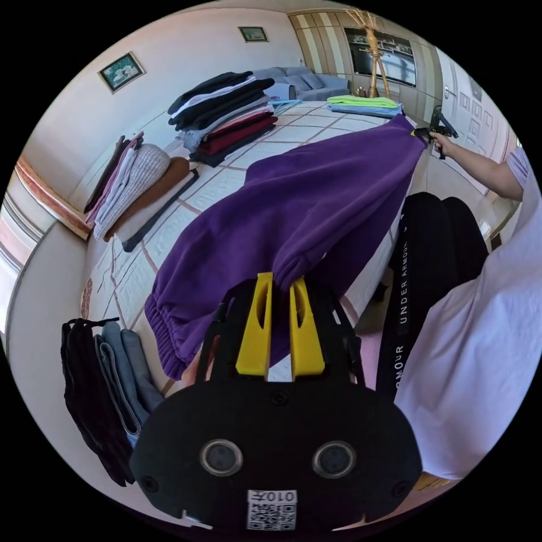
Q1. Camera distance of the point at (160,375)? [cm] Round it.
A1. About 25 cm from the camera.

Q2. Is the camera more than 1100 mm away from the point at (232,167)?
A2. no

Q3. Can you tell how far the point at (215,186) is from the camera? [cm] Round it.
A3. It's roughly 46 cm from the lens.

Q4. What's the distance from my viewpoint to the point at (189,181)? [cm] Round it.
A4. It's 51 cm away.

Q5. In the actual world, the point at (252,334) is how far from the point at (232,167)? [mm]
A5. roughly 608 mm

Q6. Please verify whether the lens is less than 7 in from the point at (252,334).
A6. yes

